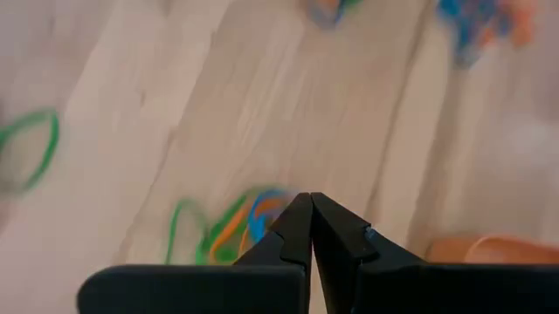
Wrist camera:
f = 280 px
| nearer item, the point at (93, 243) vs the point at (351, 223) | the point at (351, 223) |
| the point at (522, 180) depth (from camera) | 11.6 in |
| far object the point at (170, 142) vs the point at (341, 233) | the point at (170, 142) |
| estimated depth of the point at (495, 96) | 11.8 in |
